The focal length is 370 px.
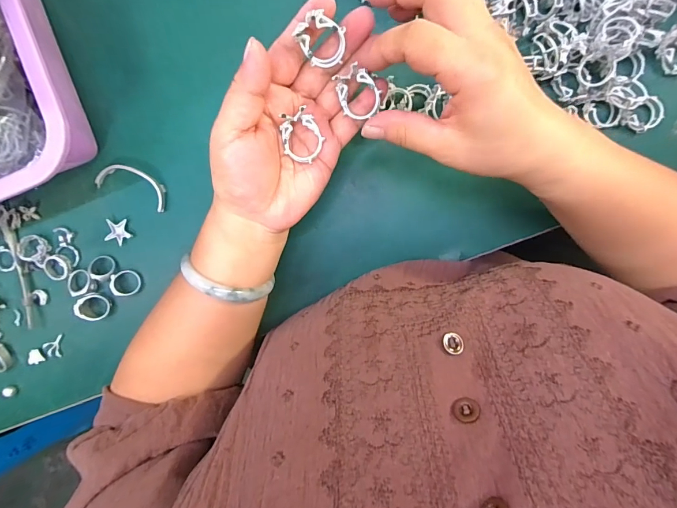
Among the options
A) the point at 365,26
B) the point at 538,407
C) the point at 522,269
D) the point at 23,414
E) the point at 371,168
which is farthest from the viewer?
the point at 23,414

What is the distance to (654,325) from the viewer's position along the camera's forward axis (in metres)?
0.189

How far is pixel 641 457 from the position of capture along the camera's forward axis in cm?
14.9

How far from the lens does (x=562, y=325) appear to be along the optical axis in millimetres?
195

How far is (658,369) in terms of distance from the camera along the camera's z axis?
16.9 centimetres

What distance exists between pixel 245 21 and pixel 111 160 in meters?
0.169

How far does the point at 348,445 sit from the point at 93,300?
284 millimetres

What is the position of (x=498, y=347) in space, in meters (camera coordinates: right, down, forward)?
(0.088, 0.051, 0.199)

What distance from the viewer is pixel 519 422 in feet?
0.545

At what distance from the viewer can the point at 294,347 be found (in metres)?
0.230

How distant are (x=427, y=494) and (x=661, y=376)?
0.119 metres

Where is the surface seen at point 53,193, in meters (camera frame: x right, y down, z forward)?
(-0.256, -0.055, 0.329)

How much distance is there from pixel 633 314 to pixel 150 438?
0.946ft

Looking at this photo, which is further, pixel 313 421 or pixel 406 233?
pixel 406 233

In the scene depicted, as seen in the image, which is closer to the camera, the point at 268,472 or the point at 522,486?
the point at 522,486

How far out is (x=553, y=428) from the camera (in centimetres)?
16.0

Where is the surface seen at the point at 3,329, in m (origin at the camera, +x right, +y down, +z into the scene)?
(-0.317, 0.072, 0.344)

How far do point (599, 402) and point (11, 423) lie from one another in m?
0.486

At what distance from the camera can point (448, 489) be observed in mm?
157

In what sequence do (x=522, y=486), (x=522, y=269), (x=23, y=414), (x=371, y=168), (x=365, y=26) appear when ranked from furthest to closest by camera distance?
(x=23, y=414) > (x=371, y=168) > (x=522, y=269) > (x=365, y=26) > (x=522, y=486)

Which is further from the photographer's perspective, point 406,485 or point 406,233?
point 406,233

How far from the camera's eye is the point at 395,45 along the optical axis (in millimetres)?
194

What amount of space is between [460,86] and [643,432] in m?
0.178
